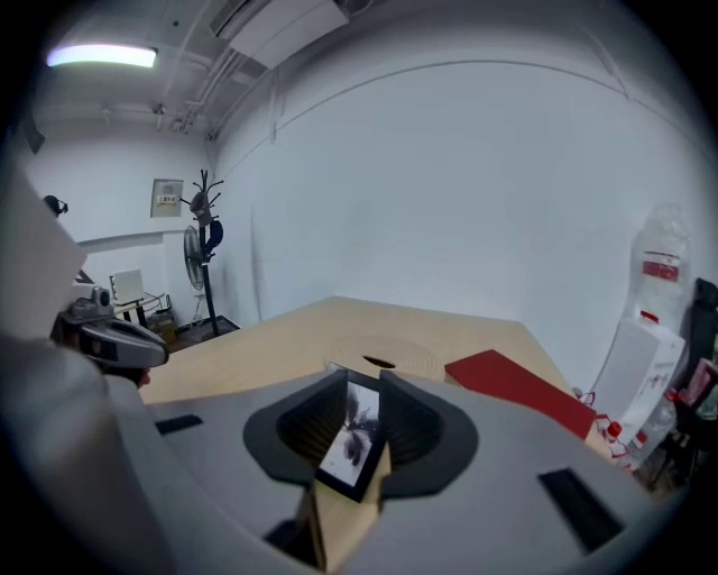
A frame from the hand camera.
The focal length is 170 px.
- estimated depth of the spot at pixel (286, 409) (m): 0.057
- depth reading for the spot at pixel (440, 308) (m): 0.771
- distance camera to the spot at pixel (357, 301) (m): 0.939
